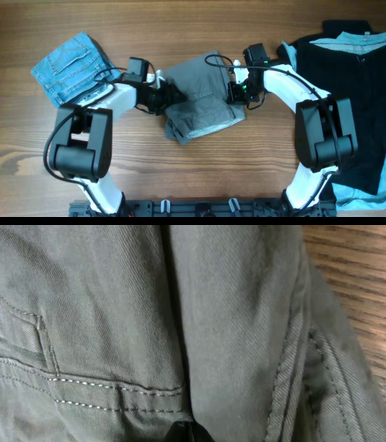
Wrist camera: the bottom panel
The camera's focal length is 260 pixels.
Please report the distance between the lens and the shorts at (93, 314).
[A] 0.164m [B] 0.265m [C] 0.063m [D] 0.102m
D
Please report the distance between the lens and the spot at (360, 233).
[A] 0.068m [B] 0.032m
A
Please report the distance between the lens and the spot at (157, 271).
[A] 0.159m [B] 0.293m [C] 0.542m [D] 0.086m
D
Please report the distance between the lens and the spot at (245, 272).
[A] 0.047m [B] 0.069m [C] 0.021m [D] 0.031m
B
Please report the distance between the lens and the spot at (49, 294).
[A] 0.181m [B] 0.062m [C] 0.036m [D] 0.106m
D
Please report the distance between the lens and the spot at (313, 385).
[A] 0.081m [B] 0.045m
A
